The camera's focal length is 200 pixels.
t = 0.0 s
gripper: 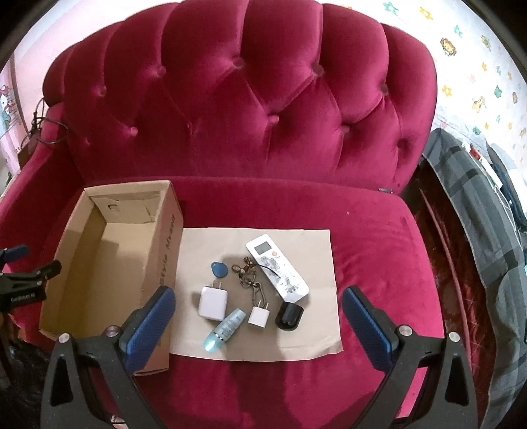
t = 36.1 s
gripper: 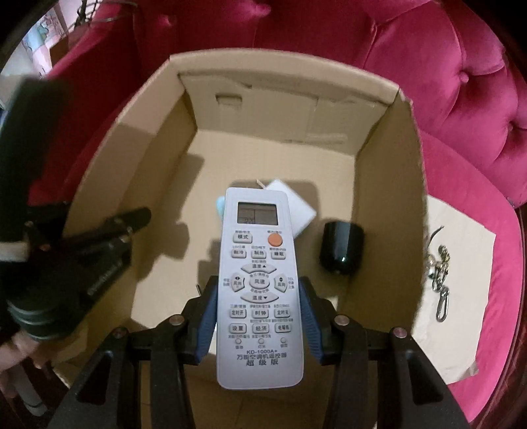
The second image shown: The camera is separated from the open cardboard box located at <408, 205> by 10 cm.
